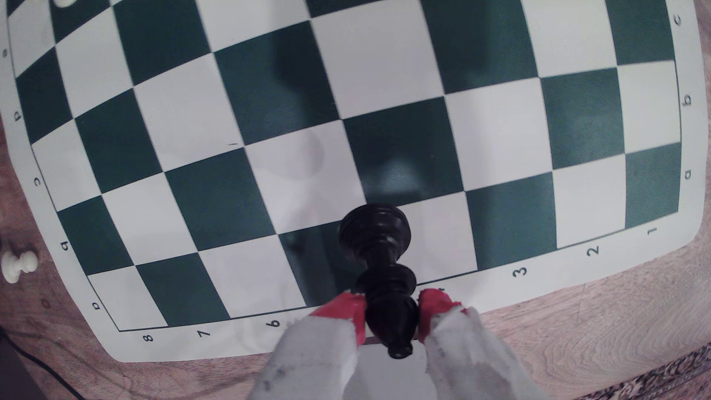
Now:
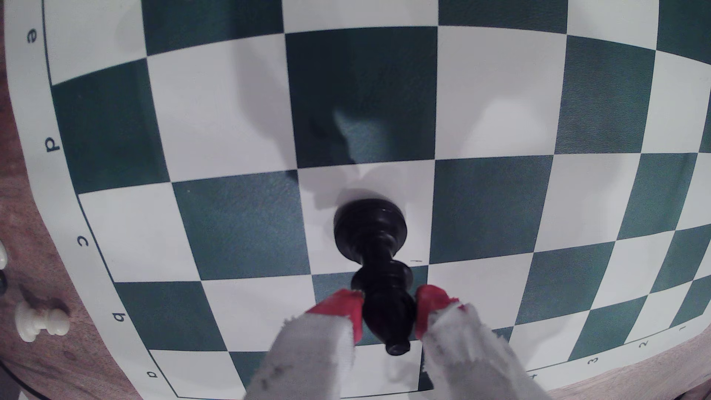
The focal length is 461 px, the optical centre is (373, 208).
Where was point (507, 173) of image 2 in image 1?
[277, 48]
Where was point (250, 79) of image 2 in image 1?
[103, 37]
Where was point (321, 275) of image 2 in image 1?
[170, 172]
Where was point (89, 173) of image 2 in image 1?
[36, 127]
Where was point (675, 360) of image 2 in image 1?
[670, 286]
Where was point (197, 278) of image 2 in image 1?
[99, 193]
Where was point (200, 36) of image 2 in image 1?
[79, 22]
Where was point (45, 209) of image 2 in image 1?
[17, 164]
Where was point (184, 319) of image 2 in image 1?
[100, 236]
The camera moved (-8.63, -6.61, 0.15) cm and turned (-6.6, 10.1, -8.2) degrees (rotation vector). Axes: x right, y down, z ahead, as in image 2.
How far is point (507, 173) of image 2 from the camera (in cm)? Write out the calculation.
Same point in image 1: (277, 48)
Lens distortion: too large to triangulate
Depth ≈ 12.8 cm
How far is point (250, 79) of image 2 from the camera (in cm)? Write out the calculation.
Same point in image 1: (103, 37)
Lens distortion: too large to triangulate
Depth ≈ 10.5 cm
